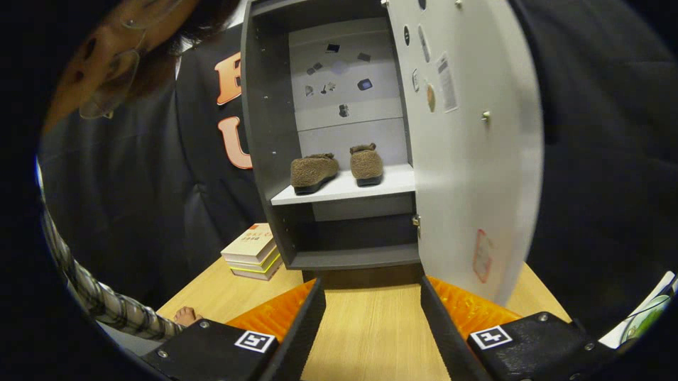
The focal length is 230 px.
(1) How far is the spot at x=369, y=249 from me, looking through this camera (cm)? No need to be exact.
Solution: I'd say 54 centimeters.
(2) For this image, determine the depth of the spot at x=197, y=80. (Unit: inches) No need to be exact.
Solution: Roughly 37 inches.
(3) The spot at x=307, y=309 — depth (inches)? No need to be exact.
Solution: Depth: 4 inches.
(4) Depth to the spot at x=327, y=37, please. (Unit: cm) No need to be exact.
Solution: 63 centimeters, roughly.
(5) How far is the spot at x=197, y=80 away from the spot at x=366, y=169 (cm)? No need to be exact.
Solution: Somewhere around 113 centimeters.
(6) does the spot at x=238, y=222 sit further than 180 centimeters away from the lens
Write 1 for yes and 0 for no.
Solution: 0
